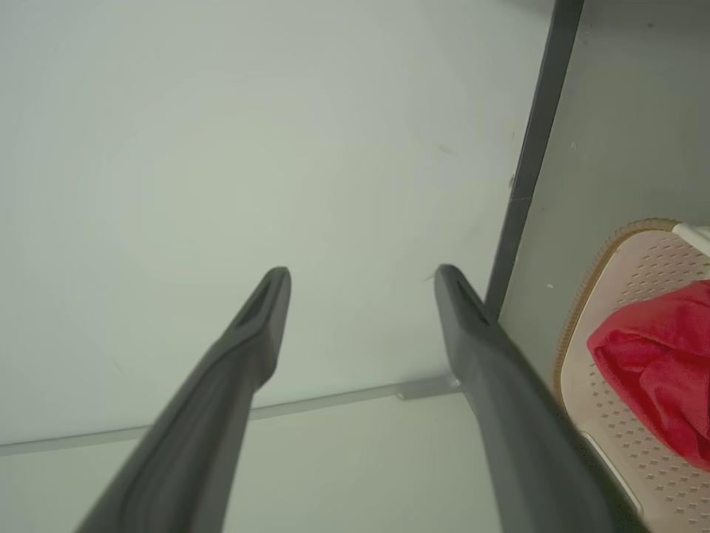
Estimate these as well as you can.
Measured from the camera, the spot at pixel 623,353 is 0.332 m away.
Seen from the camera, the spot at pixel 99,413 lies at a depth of 0.783 m.
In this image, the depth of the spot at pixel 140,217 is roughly 0.547 m.
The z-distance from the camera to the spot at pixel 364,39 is 0.470 m.
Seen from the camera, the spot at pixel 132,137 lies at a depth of 0.478 m.
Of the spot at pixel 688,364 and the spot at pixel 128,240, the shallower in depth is the spot at pixel 688,364.
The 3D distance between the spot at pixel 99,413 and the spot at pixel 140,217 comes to 0.523 m.
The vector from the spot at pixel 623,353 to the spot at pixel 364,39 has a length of 0.456 m.
